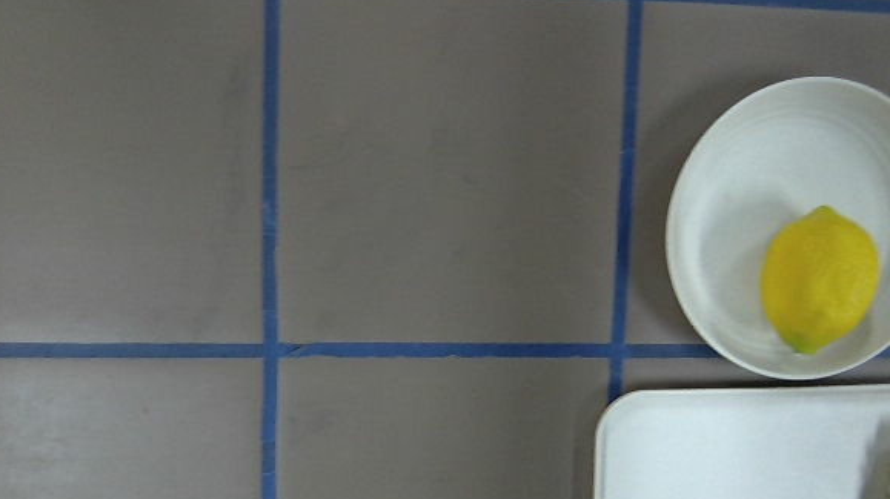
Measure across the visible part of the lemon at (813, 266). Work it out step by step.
Physical span ≈ 7.8 cm
Edges: (788, 224), (850, 330)
Span in the image = sqrt((850 - 788)^2 + (330 - 224)^2) = 123 px
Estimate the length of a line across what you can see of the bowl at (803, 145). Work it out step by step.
Physical span ≈ 19.3 cm
Edges: (777, 83), (777, 376)
Span in the image = 376 - 83 = 293 px
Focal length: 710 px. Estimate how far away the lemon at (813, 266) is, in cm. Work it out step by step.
Depth = focal length * physical span / span in the image = 710 * 7.8 / 123 = 45.0 cm
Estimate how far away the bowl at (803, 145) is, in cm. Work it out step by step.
Depth = focal length * physical span / span in the image = 710 * 19.3 / 293 = 46.8 cm
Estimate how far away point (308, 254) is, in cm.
47.1
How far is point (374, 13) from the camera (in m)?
0.457
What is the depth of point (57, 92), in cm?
44.7
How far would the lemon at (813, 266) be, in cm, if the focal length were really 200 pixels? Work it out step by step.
Depth = focal length * physical span / span in the image = 200 * 7.8 / 123 = 12.7 cm
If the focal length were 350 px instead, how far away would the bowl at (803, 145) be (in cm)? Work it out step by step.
Depth = focal length * physical span / span in the image = 350 * 19.3 / 293 = 23.1 cm
